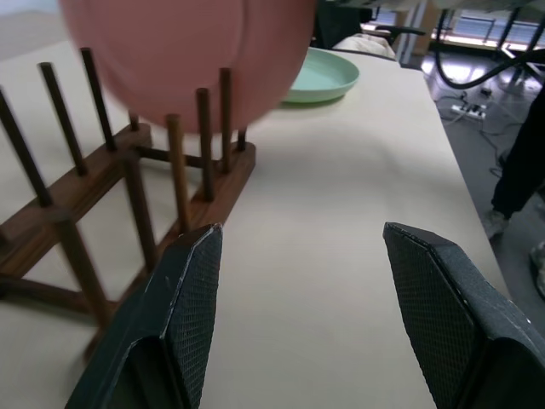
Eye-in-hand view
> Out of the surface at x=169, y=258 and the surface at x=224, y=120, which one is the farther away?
Looks like the surface at x=224, y=120.
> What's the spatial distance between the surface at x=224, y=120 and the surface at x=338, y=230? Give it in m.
Around 0.113 metres, point to point.
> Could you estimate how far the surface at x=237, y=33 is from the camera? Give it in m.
About 0.234 metres from the camera.
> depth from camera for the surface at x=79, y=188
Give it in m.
0.242 metres from the camera.
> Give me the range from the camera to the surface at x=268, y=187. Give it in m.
Looks like 0.274 metres.
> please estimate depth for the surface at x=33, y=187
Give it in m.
0.217 metres.
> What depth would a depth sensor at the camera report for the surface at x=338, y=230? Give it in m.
The surface at x=338, y=230 sits about 0.239 metres away.
